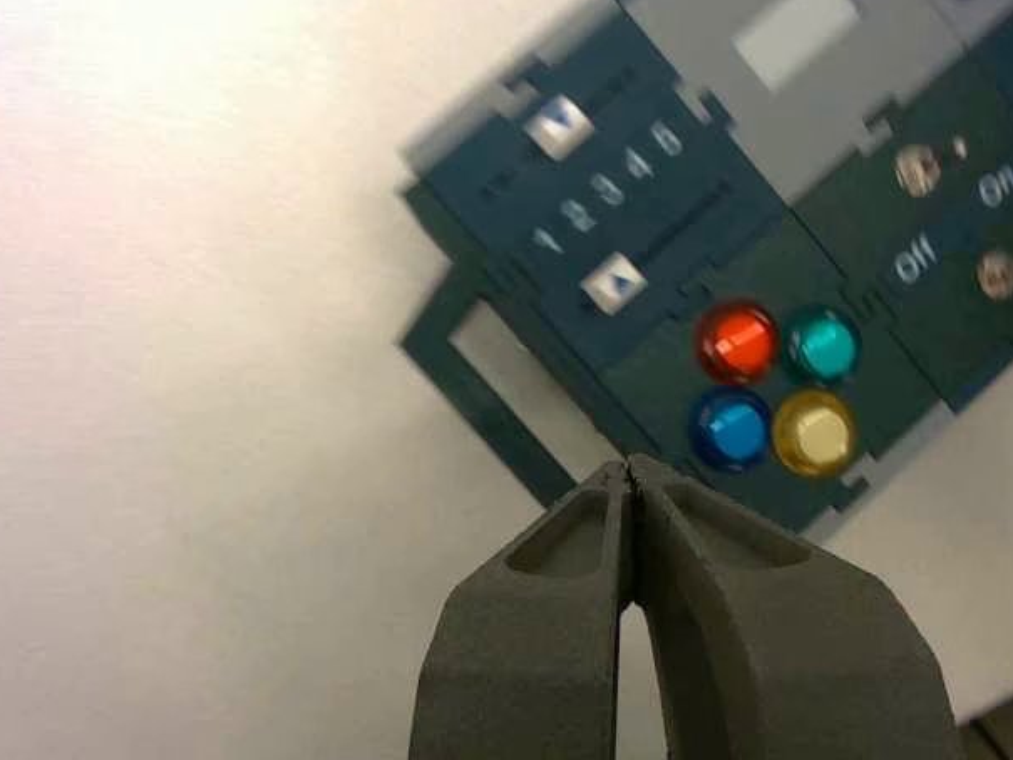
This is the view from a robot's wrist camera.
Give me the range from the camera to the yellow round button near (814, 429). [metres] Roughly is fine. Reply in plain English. The depth of the yellow round button near (814, 429) is 0.28 m.
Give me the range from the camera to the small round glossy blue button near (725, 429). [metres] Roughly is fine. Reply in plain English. The depth of the small round glossy blue button near (725, 429) is 0.27 m.
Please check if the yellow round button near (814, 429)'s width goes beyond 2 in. No
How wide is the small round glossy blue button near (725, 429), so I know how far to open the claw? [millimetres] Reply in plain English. The small round glossy blue button near (725, 429) has a width of 29 mm.
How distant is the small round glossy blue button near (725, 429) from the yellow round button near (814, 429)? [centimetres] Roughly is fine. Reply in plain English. The distance of the yellow round button near (814, 429) from the small round glossy blue button near (725, 429) is about 4 cm.
